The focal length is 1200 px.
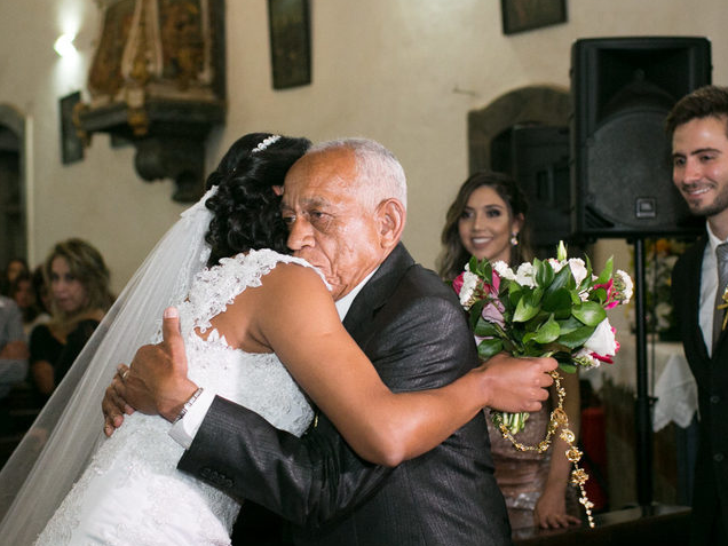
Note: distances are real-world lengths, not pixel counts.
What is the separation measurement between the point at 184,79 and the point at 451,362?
28.9ft

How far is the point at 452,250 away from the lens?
415 cm

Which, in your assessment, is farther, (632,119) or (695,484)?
(632,119)

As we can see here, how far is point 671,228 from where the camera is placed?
415cm

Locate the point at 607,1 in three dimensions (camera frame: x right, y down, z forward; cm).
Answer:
(139, -155, 690)

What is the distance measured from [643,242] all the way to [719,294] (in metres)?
1.24

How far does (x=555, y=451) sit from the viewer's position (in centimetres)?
386

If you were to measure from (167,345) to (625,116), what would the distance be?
251cm

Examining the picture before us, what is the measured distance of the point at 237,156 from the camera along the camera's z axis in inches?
95.0

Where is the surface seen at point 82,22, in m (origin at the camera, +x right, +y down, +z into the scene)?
(-3.12, -2.78, 13.33)

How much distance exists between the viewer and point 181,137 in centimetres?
1071

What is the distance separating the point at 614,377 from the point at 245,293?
461 cm

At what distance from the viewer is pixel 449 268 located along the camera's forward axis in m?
4.09

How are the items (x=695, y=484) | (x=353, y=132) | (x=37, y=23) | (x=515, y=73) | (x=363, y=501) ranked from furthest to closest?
1. (x=37, y=23)
2. (x=353, y=132)
3. (x=515, y=73)
4. (x=695, y=484)
5. (x=363, y=501)

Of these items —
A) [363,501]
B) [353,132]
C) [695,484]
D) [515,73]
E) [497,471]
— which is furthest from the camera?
[353,132]

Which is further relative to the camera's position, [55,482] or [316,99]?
[316,99]

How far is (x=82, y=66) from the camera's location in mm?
13417

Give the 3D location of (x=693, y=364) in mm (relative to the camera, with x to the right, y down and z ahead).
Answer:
(868, 242, 3190)

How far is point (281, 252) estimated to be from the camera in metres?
2.27

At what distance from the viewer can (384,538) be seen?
209 cm

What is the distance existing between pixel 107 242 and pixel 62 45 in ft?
8.57

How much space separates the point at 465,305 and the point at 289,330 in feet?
2.08
